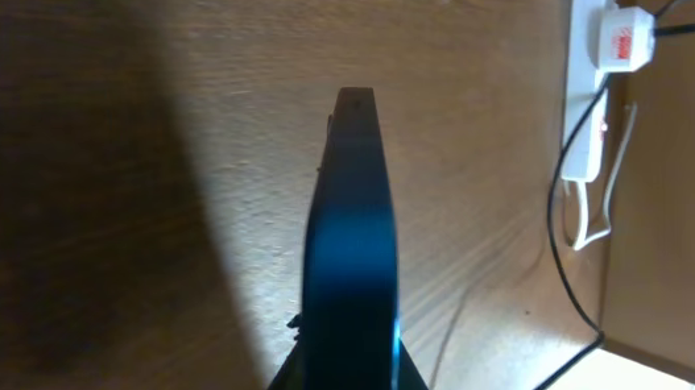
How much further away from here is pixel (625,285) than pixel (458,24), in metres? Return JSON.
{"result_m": 0.562}
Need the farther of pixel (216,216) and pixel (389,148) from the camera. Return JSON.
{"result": "pixel (389,148)"}
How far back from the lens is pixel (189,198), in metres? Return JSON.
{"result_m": 0.112}
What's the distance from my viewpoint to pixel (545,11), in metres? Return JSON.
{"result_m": 0.309}
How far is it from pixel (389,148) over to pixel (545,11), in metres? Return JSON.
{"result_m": 0.218}
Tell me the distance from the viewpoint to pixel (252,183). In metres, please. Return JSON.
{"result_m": 0.127}
